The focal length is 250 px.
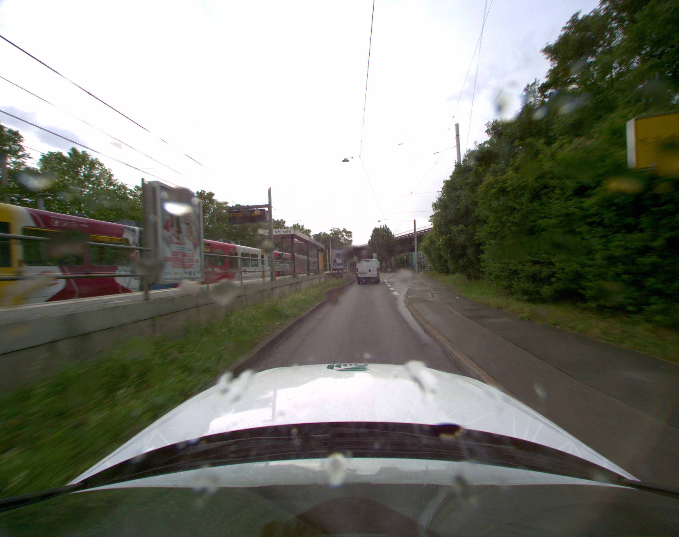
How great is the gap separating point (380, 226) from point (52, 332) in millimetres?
67434

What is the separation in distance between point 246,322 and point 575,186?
7.46 metres

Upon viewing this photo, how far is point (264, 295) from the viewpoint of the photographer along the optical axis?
9339 millimetres

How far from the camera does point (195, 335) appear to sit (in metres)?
4.92

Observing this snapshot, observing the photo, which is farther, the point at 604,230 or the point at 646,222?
the point at 604,230

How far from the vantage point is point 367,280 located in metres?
23.2

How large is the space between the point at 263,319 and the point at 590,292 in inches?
284

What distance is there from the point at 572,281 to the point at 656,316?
1.71 meters

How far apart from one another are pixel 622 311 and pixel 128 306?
343 inches

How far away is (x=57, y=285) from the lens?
25.9 feet

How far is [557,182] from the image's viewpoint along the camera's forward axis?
5614 millimetres

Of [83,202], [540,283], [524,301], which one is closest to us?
[540,283]

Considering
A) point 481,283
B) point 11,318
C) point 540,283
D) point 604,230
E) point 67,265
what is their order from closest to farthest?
point 11,318 < point 604,230 < point 540,283 < point 67,265 < point 481,283

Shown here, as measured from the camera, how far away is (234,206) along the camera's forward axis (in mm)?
10955

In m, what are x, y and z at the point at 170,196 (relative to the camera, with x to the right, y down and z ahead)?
(-3.38, -1.35, 4.94)

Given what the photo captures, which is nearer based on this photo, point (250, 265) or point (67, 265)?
point (67, 265)

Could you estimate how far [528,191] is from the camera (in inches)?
245

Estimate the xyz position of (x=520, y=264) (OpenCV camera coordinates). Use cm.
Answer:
(482, -6, 692)

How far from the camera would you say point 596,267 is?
5139mm

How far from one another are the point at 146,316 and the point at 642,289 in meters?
8.50

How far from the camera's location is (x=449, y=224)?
13.6m

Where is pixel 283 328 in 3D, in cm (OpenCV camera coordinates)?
(-141, 140, 592)

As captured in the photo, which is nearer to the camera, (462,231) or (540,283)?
(540,283)
